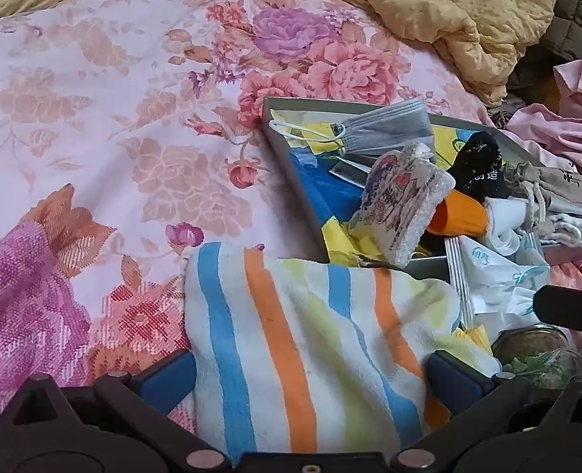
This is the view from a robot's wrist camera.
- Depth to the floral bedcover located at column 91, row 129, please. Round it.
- 23 centimetres
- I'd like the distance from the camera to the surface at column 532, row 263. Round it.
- 20 centimetres
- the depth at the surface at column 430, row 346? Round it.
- 14 centimetres
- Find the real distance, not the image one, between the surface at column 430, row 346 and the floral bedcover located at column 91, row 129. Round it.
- 26 centimetres
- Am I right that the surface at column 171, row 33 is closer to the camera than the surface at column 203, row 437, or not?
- no
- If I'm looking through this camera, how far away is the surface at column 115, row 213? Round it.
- 19 centimetres
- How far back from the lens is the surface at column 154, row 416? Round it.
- 7 centimetres
